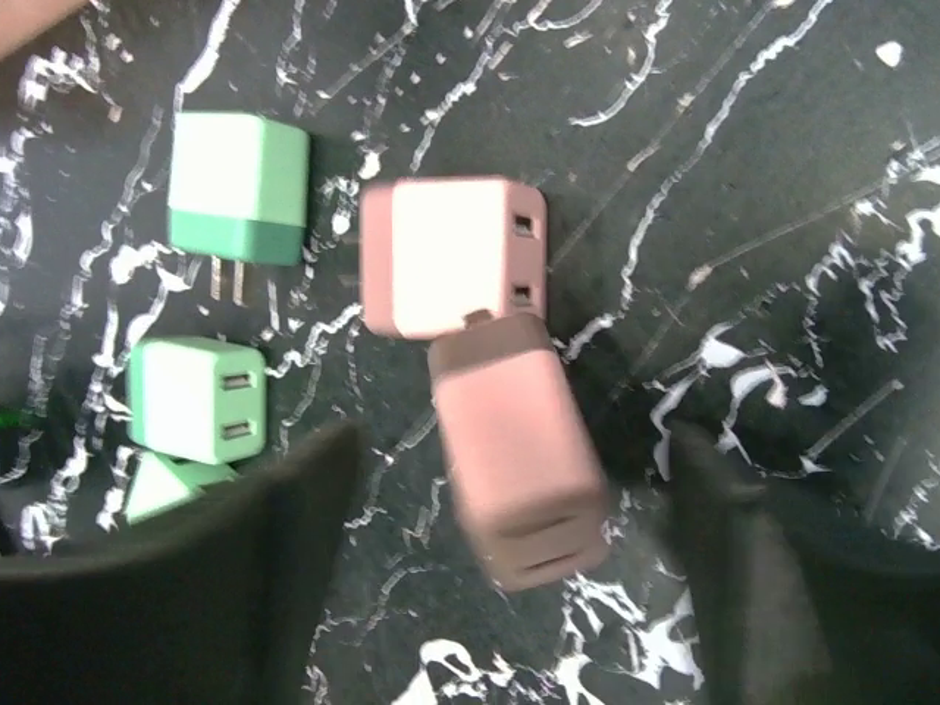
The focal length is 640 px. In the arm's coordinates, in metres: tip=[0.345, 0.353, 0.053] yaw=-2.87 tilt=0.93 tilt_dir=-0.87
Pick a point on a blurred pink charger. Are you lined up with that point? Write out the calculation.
Blurred pink charger: pixel (514, 441)
Spot straight below the gripper: (509, 434)
Gap right in the picture ≈ 0.011 m
Gap up in the picture ≈ 0.002 m
Picture right, in the arm's axes = (cos(yaw), sin(yaw)) = (cos(-2.87), sin(-2.87)) = (-0.963, -0.268)
Picture up, in the arm's axes = (-sin(yaw), cos(yaw)) = (0.268, -0.963)
Move = gap right × picture right + gap up × picture up = 0.011 × (-0.963, -0.268) + 0.002 × (0.268, -0.963) = (-0.010, -0.005) m
New position = tip + move = (0.345, 0.353) + (-0.010, -0.005) = (0.335, 0.348) m
Distance to move = √((-0.010)² + (-0.005)²) = 0.011 m
Lined up (within 0.02 m)? 0.011 < 0.02, so yes
